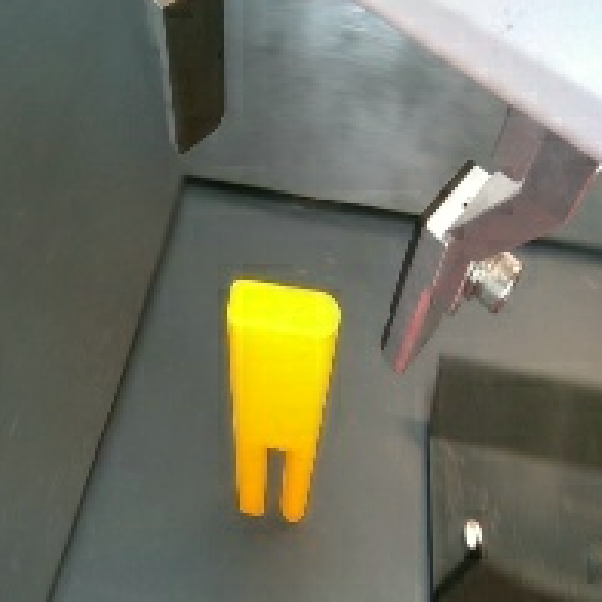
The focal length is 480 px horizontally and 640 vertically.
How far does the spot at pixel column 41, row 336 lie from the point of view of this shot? Its depth is about 0.275 m.
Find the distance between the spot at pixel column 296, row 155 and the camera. Its depth is about 0.403 m.
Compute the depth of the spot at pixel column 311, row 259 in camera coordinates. It's 0.387 m away.
